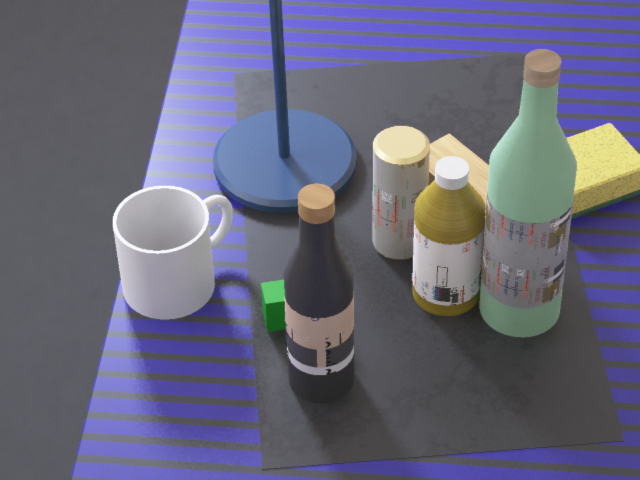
Check whether the distance from the camera to the mug located at (171, 271) exceeds 0.9 m.

yes

How much greater is the camera distance to the spot at pixel (32, 121) than to the bottle located at (448, 241)? Report lengths in metres.

1.29 m

Need the camera-distance difference: the spot at pixel (315, 166) minus the spot at pixel (540, 198). Report lengths in metres.

0.27 m

the camera and the can located at (398, 188) less than 3.8 m apart?

yes

Taking depth into account, what's the distance between the spot at pixel (632, 195) and the can located at (398, 188)? Report lengths in metres.

0.27 m

How far from the bottle located at (448, 241) is the mug located at (171, 271)? Report lengths in metres.

0.26 m

How far does the camera sit from the spot at pixel (371, 243)? Report lengths in metres.

1.69 m

